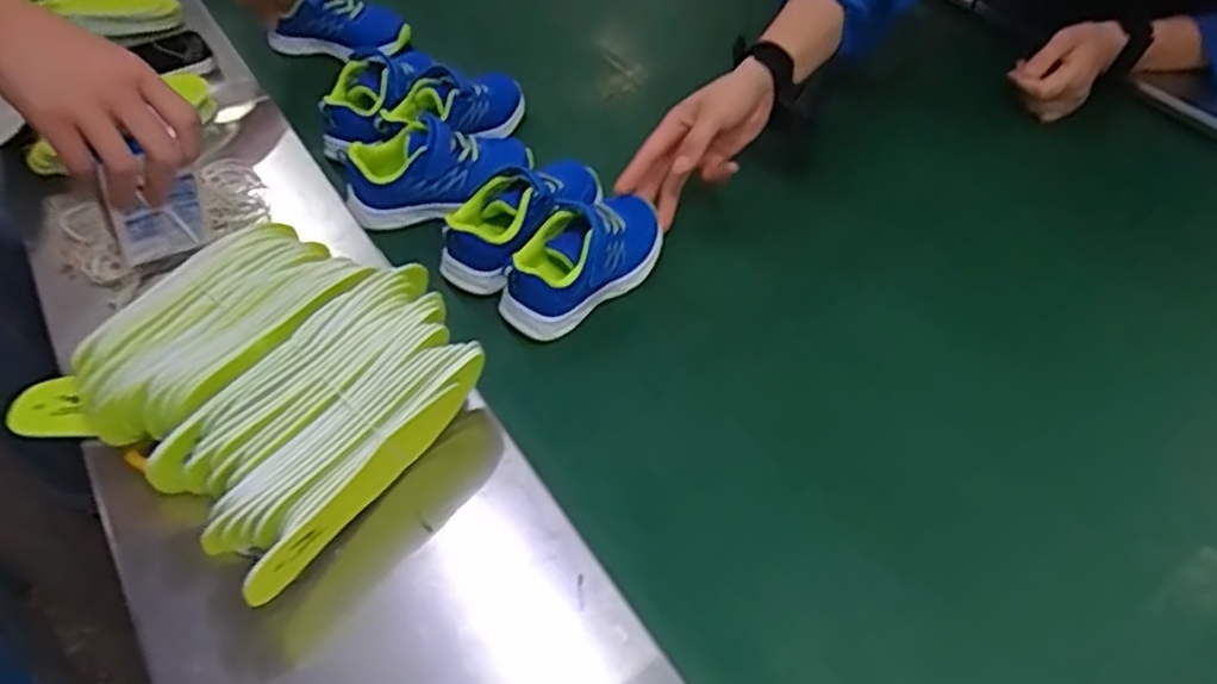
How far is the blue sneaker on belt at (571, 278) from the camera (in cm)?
65.1
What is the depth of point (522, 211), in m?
0.65
